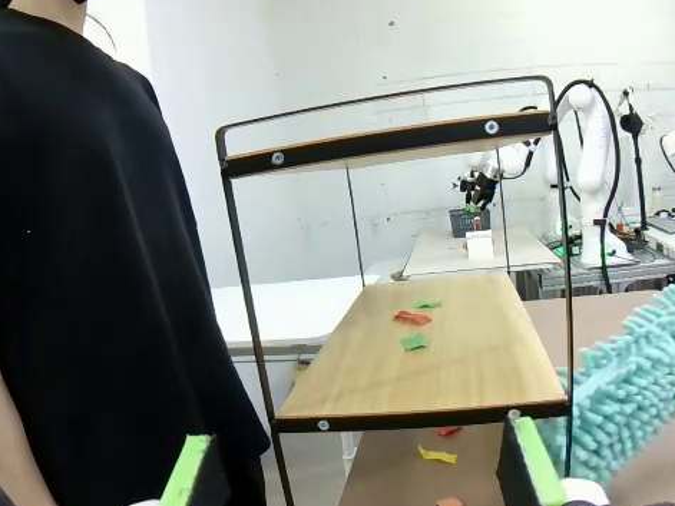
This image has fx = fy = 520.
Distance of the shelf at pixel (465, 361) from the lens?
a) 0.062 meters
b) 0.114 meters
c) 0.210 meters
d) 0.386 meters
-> d) 0.386 meters
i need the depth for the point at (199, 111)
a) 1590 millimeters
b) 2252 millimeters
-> b) 2252 millimeters
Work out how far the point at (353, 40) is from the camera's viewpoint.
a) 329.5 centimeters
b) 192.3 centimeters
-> a) 329.5 centimeters
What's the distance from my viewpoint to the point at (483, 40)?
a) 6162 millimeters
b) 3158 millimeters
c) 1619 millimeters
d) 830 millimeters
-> b) 3158 millimeters
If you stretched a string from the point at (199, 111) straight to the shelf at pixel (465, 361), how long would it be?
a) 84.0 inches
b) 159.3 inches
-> a) 84.0 inches
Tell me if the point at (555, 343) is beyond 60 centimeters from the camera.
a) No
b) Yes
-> b) Yes
